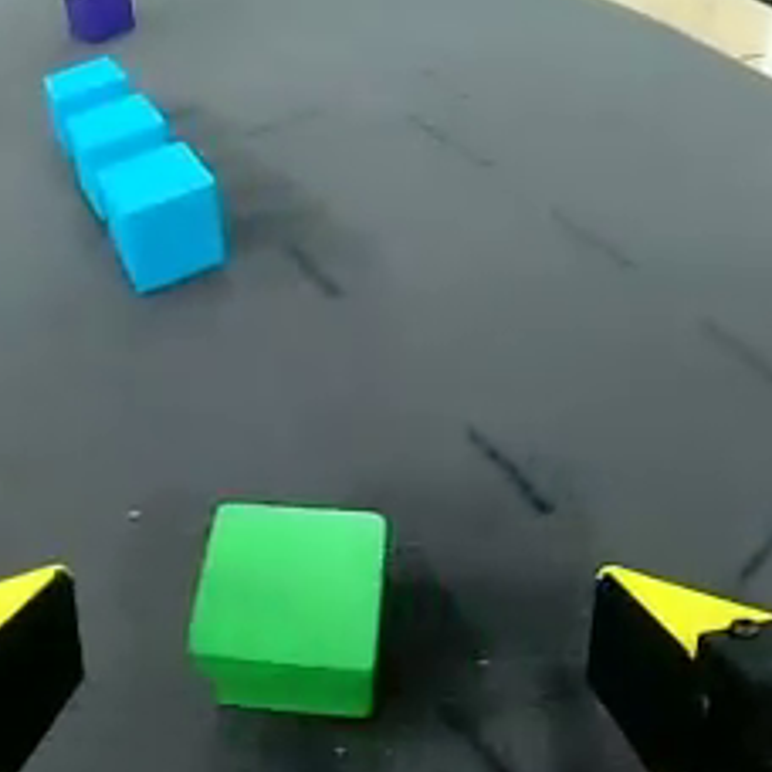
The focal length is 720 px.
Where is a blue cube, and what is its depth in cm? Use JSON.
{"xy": [160, 198], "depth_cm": 19.4}
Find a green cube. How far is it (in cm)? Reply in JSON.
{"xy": [289, 590], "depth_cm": 11.1}
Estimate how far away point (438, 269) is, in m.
0.215
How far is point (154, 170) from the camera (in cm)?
20.4
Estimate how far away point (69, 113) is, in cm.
25.3
